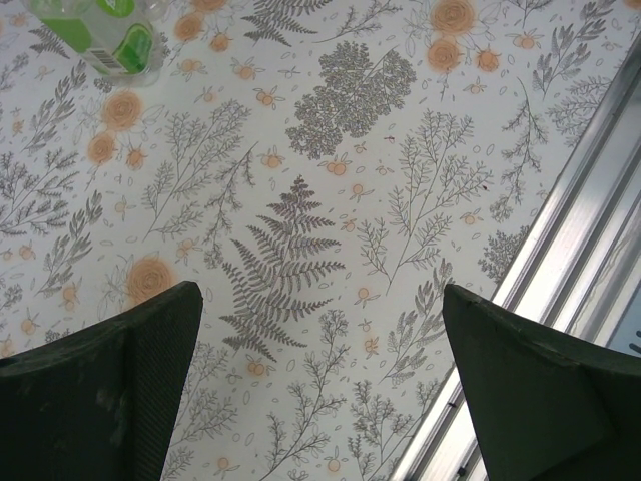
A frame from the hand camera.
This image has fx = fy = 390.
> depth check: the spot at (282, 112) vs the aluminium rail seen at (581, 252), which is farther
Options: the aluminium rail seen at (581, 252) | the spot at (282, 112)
the spot at (282, 112)
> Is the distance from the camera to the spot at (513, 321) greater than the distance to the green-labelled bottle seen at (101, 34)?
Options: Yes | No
No
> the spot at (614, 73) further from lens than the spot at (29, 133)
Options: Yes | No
No
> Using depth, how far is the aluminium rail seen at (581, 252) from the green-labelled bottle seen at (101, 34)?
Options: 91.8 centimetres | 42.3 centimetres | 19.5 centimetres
42.3 centimetres
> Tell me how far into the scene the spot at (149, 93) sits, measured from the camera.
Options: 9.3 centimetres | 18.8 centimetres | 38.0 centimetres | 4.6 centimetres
38.0 centimetres
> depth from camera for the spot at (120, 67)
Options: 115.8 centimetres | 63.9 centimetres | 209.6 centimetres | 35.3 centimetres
35.3 centimetres
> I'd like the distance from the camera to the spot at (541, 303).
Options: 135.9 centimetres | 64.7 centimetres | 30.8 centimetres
30.8 centimetres
